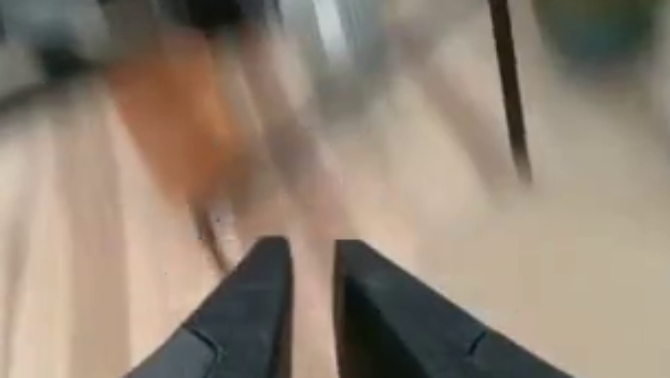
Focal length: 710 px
### Based on this photo, what's the distance between point 570,102 and point 293,238?
Options: 178.0 cm | 44.9 cm | 22.5 cm | 89.4 cm
22.5 cm

### Distance, point 649,227 to point 95,225?
Options: 40.3 cm | 71.1 cm | 22.8 cm | 125.5 cm
40.3 cm

### What's the 3D distance point 541,218 to point 302,291?
Options: 15.7 cm | 8.6 cm
15.7 cm

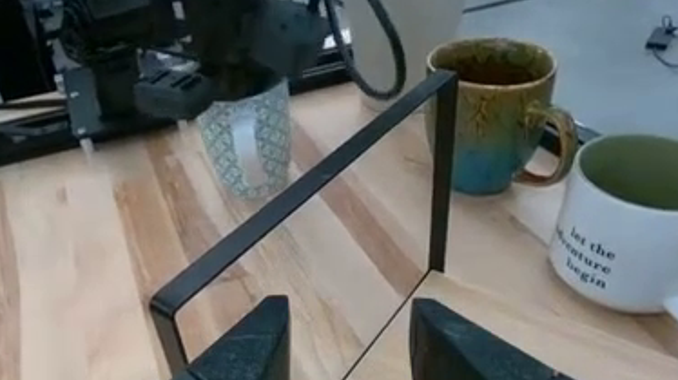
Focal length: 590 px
### Based on this photo, what's the distance between point 71,201 and point 214,93?
Options: 21.3 cm | 10.4 cm
21.3 cm

### Distance, point 582,288 to point 348,118?
Options: 33.5 cm | 22.9 cm | 48.9 cm
33.5 cm

### What's the 3D distance point 403,333 to point 524,122?
Options: 30.2 cm | 42.4 cm | 15.3 cm | 21.5 cm
21.5 cm

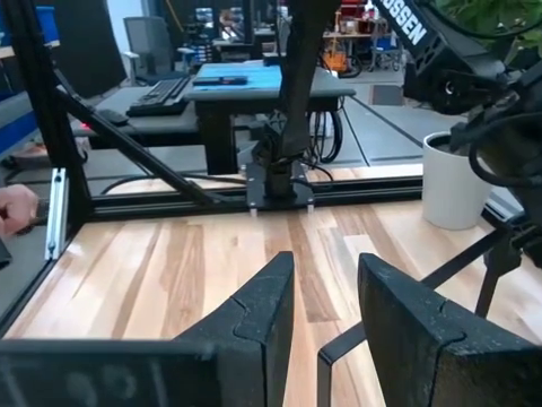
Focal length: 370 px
### Based on this photo, what's the distance between point 540,187 and point 245,66?
Options: 64.2 cm | 33.9 cm | 17.9 cm | 121.4 cm
121.4 cm

### Distance, point 418,251 to point 197,132?
Options: 69.1 cm | 139.1 cm
69.1 cm

### What's the 3D distance point 102,91 to point 387,309?
Options: 407.2 cm | 799.8 cm
407.2 cm

